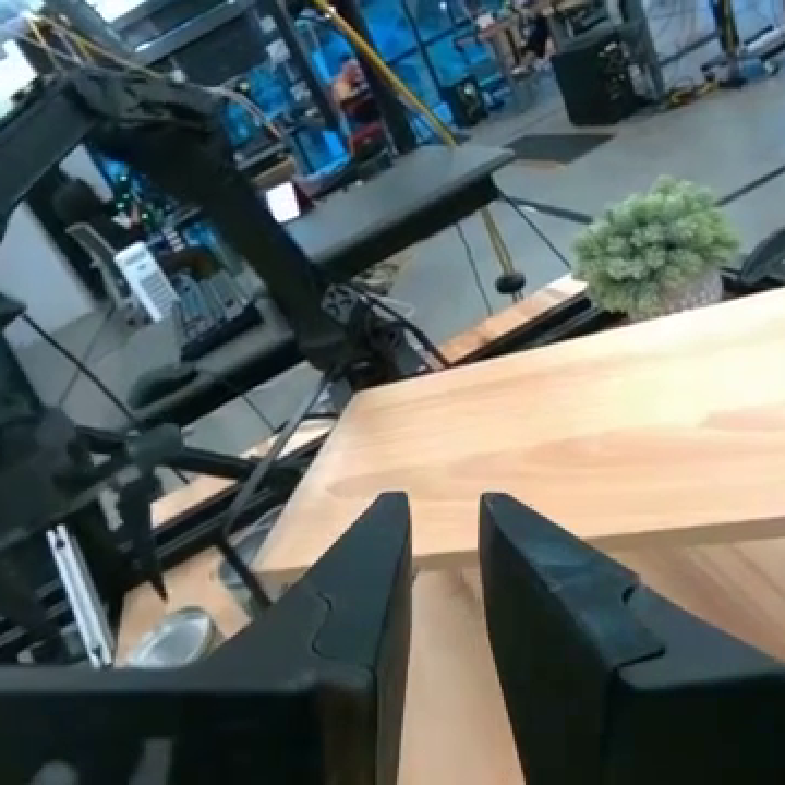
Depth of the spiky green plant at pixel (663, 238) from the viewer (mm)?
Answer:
~651 millimeters.
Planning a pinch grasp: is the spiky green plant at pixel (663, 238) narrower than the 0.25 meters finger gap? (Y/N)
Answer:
Y.
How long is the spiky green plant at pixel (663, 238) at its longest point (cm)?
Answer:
~14.6 centimeters.
